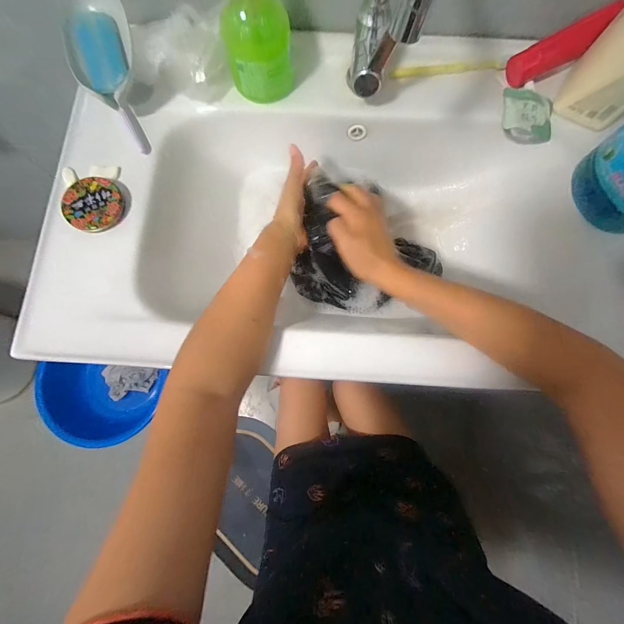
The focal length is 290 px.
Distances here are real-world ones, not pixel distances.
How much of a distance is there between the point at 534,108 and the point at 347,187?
274 mm

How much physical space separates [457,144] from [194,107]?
0.381m

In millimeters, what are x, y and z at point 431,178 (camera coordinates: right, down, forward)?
(198, -222, 489)

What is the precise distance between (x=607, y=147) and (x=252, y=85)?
43.2cm

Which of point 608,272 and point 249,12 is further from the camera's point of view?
point 608,272

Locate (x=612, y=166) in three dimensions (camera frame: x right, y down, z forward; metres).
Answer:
(0.336, -0.163, 0.329)

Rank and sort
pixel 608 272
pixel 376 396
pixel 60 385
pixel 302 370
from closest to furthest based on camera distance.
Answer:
pixel 302 370, pixel 608 272, pixel 376 396, pixel 60 385

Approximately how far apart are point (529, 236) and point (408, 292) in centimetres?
24.2

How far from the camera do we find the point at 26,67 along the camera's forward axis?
2.032 ft

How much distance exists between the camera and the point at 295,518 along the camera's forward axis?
539 mm

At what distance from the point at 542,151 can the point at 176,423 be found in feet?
1.774

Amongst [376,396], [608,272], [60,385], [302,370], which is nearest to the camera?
[302,370]

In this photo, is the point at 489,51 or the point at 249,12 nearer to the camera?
the point at 249,12

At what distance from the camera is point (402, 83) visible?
421 millimetres

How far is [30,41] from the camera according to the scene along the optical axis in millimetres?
607

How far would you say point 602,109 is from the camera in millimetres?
369

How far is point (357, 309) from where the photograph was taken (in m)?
0.425

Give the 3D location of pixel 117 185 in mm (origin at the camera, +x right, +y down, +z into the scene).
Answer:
(-253, -165, 382)

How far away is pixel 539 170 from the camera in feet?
1.324

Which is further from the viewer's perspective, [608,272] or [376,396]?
[376,396]

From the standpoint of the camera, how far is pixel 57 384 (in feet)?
2.509

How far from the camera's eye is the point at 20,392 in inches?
46.04

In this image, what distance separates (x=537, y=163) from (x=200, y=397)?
0.515 metres
